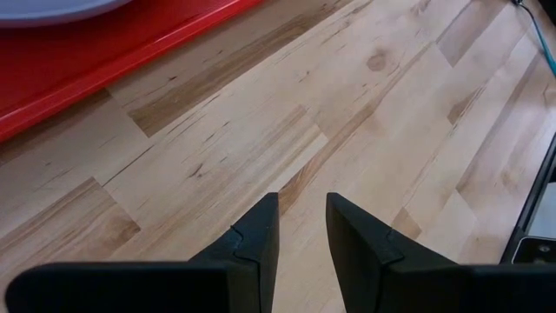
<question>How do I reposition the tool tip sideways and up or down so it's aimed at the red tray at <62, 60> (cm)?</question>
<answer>That's 14.7 centimetres to the left and 5.4 centimetres up.</answer>
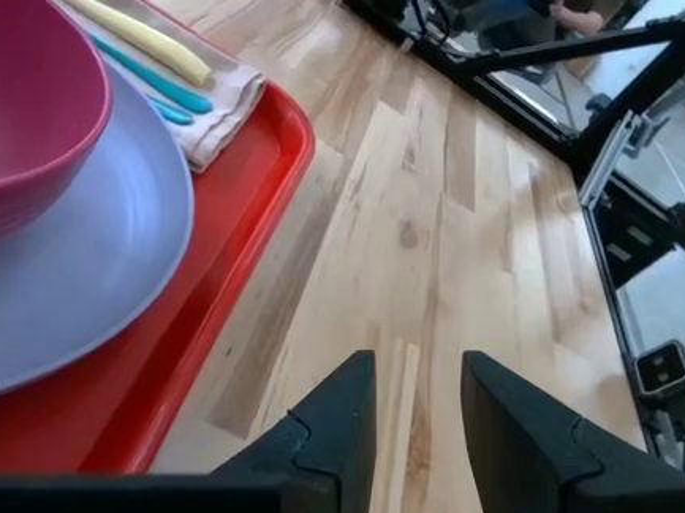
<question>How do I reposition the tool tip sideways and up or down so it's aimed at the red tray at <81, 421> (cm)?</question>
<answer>That's 13.2 centimetres to the left and 6.7 centimetres down.</answer>
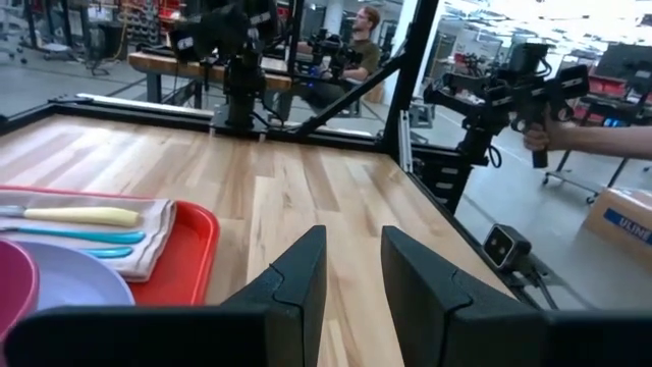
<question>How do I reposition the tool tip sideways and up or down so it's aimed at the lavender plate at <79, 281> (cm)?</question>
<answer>That's 21.5 centimetres to the left and 11.0 centimetres down.</answer>
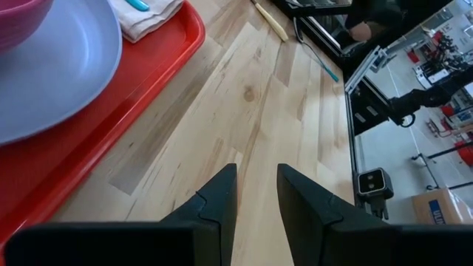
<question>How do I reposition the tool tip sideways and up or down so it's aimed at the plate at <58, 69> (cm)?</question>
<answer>That's 16.8 centimetres to the left and 3.8 centimetres up.</answer>
